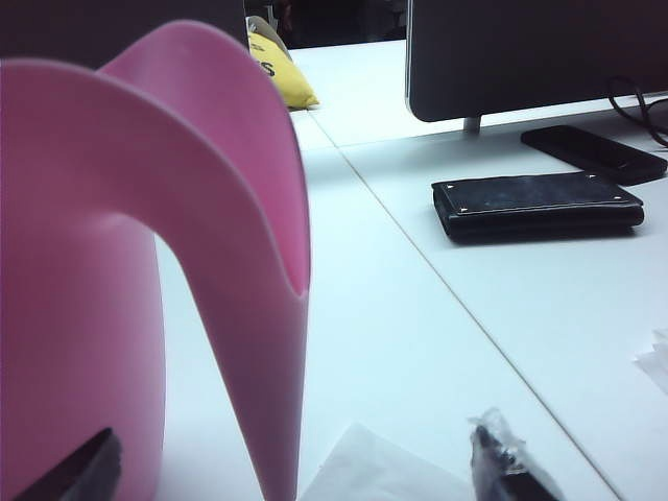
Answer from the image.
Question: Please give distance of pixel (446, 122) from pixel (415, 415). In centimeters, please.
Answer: 54.2 cm.

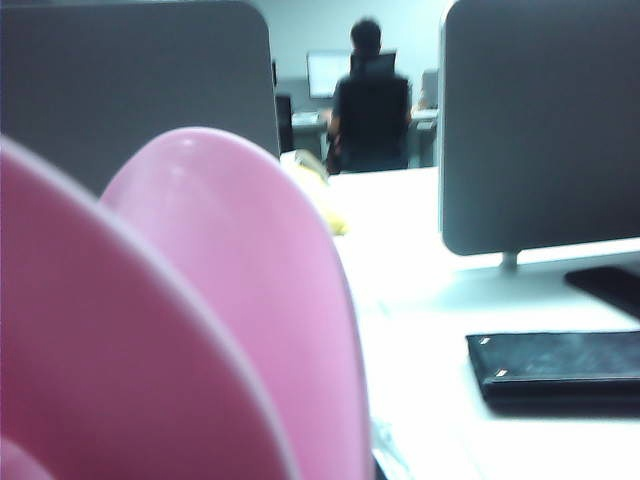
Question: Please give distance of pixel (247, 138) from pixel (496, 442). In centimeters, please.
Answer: 38.3 cm.

